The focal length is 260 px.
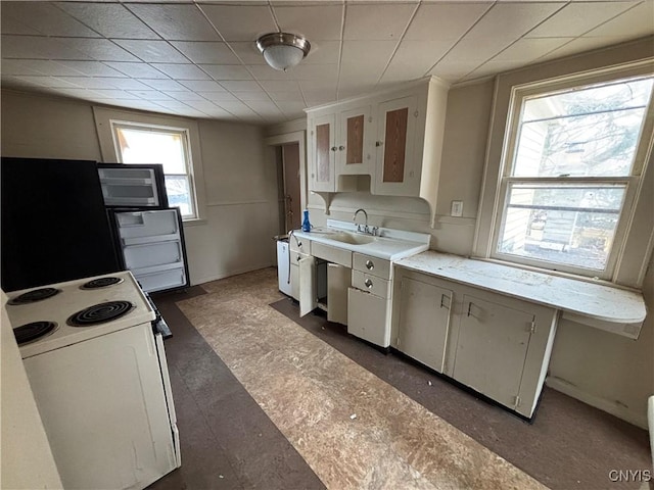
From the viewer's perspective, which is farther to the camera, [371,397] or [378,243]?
[378,243]

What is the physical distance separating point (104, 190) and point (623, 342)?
459 cm

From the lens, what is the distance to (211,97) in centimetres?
252

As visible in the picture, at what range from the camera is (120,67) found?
71.6 inches

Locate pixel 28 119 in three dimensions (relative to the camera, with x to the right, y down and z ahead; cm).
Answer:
(-284, -119, 247)

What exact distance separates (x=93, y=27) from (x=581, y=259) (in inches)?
126

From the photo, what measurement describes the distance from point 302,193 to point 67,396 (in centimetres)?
307

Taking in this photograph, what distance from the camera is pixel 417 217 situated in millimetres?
2496

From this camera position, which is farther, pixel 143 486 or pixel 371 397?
pixel 371 397

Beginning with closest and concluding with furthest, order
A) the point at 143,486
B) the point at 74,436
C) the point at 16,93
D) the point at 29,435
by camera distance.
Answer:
the point at 29,435 → the point at 74,436 → the point at 143,486 → the point at 16,93

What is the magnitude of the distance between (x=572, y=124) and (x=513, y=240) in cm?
86

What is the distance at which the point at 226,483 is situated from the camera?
1.32 m

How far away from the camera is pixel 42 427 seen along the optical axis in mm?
903

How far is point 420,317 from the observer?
2.05 metres

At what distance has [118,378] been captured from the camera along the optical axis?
1.16 meters

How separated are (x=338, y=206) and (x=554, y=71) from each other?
2.11m

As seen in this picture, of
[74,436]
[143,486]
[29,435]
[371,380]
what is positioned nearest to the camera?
[29,435]

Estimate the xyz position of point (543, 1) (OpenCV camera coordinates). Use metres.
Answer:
(0.91, -1.03, 1.10)

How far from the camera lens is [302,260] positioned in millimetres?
2615

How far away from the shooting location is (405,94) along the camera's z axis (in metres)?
2.10

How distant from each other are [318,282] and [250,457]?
1.72 m

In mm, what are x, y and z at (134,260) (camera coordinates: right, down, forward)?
(-2304, 189, 3111)

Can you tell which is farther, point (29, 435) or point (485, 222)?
point (485, 222)
